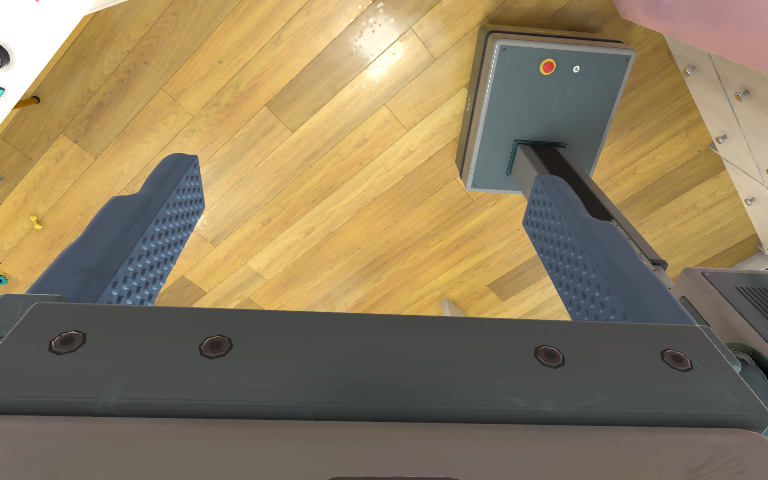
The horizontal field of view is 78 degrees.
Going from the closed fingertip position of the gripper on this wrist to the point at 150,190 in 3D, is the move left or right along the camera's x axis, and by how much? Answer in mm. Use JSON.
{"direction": "left", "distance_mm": 59}

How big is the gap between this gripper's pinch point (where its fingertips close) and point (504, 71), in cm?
142.7

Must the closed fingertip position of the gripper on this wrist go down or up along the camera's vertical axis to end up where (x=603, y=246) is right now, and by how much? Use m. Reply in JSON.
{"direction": "down", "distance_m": 0.018}

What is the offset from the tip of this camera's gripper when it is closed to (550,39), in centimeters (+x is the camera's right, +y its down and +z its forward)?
(51.0, -59.2, 128.4)

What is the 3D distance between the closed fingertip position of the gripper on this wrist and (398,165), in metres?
1.76

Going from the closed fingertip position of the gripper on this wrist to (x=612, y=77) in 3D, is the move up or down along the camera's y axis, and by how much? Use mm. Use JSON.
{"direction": "up", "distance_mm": 485}

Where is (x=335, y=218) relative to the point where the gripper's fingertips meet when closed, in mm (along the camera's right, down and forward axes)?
(-201, -74, 1860)

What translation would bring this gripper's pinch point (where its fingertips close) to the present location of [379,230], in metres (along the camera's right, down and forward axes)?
(-0.015, -0.024, 1.902)

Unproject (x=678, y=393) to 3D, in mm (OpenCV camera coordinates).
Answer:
(43, 22, 70)

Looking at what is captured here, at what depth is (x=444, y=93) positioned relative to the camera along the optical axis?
5.712 ft

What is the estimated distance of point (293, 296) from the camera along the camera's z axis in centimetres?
225.8

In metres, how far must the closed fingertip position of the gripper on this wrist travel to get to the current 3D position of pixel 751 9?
1.11

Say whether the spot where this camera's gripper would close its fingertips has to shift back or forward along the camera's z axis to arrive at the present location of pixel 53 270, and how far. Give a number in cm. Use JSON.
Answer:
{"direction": "back", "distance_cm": 6.3}

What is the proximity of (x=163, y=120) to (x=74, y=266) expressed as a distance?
1872 mm

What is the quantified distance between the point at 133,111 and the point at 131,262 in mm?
1899

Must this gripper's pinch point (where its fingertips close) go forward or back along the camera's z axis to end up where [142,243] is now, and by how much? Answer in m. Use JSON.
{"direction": "back", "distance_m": 0.049}

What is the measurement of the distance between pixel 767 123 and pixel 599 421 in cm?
167.6

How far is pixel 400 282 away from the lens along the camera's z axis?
7.323 feet

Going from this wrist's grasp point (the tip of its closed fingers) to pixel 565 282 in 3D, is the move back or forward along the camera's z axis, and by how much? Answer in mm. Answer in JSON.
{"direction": "back", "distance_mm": 27}

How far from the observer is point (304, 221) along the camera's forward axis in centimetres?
202.5
